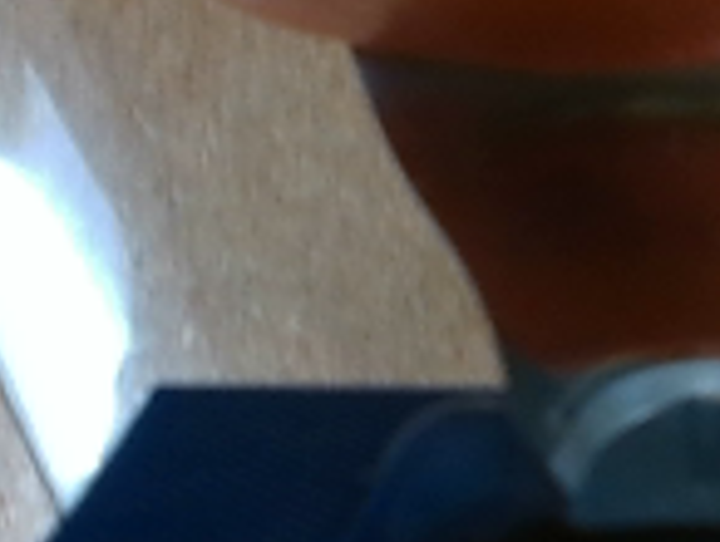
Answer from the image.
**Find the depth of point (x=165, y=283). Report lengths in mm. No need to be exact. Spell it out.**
two hundred seventy-one millimetres

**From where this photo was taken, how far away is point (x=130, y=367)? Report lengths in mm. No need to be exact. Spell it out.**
two hundred seventy-one millimetres

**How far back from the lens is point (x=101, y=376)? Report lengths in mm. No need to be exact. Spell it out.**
two hundred seventy-two millimetres

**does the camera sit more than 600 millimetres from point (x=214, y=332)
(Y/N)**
N

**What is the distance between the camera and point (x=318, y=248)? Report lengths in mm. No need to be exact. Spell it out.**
two hundred sixty-nine millimetres

